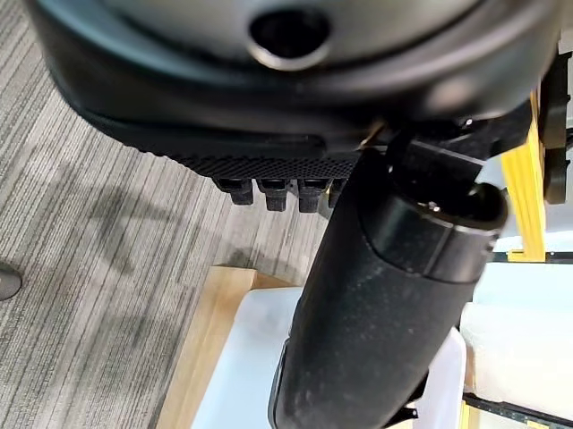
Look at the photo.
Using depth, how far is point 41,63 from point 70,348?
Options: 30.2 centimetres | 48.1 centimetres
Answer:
48.1 centimetres
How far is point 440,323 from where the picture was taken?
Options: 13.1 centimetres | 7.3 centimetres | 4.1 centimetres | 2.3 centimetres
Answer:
7.3 centimetres
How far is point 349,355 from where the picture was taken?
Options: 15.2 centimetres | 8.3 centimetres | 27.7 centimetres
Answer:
8.3 centimetres
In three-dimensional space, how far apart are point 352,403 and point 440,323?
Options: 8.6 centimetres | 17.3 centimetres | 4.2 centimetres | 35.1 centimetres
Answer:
4.2 centimetres
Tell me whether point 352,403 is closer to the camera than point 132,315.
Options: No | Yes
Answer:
Yes
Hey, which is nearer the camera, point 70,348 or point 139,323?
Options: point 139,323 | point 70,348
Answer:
point 70,348
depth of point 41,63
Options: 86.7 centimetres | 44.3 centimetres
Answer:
44.3 centimetres
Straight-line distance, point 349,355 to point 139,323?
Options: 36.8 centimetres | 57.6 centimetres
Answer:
57.6 centimetres
